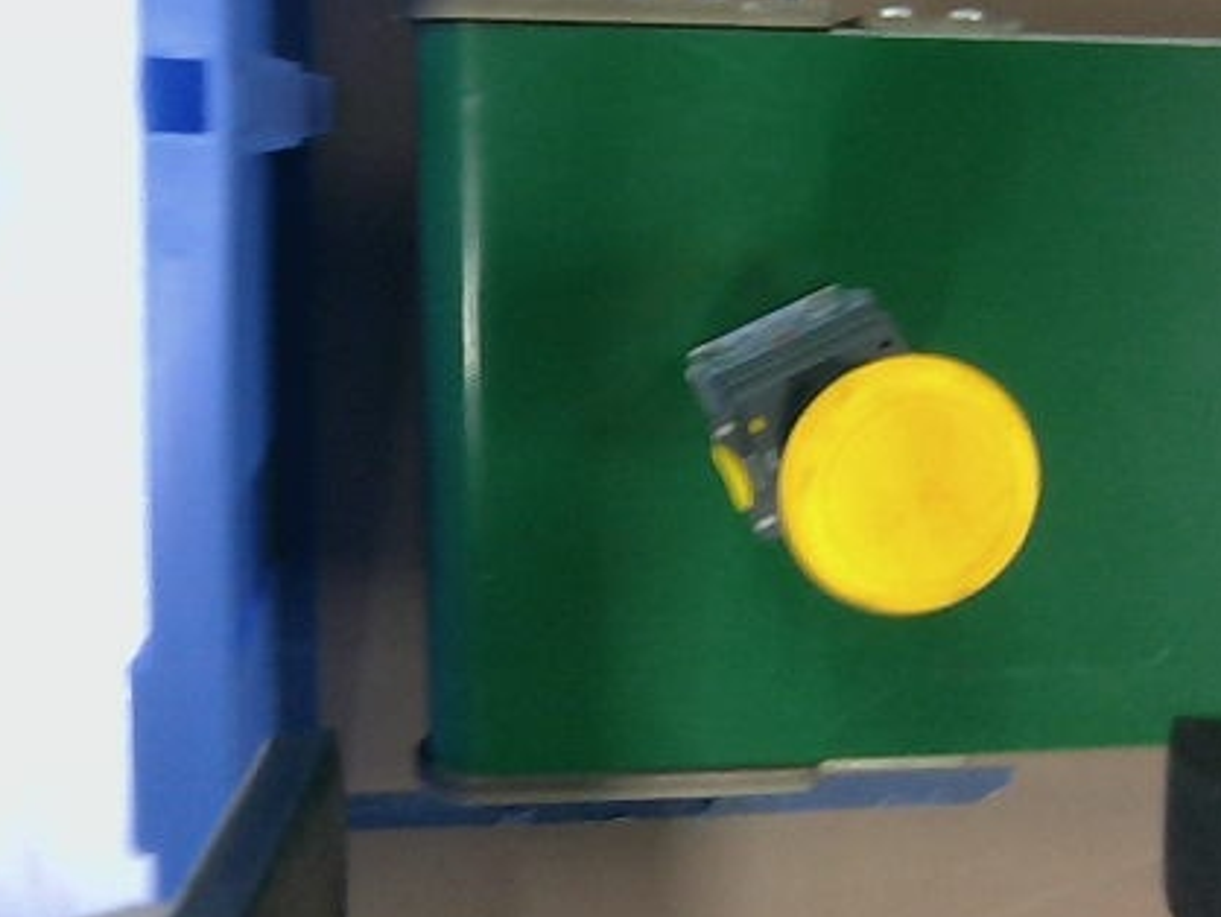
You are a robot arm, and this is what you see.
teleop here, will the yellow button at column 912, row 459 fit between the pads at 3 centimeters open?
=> no
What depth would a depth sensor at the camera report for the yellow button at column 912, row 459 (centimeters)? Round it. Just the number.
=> 22
